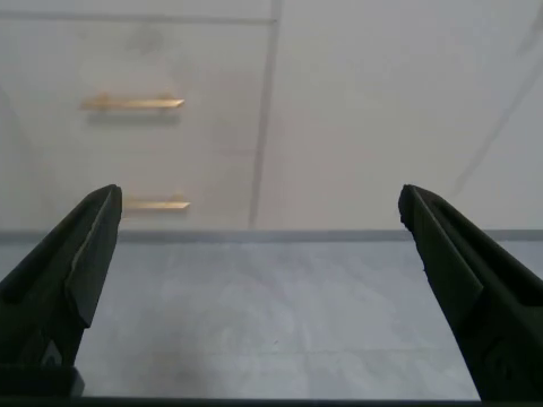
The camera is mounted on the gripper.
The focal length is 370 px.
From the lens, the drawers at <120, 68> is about 0.498 m away.
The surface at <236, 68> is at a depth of 0.521 m.
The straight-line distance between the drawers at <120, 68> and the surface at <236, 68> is 0.163 m.
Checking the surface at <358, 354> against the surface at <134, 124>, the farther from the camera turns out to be the surface at <358, 354>.
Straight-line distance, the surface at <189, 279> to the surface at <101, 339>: 0.212 m.
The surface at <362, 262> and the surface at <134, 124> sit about 0.596 m from each other.
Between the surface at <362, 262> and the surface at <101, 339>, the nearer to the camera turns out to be the surface at <101, 339>.
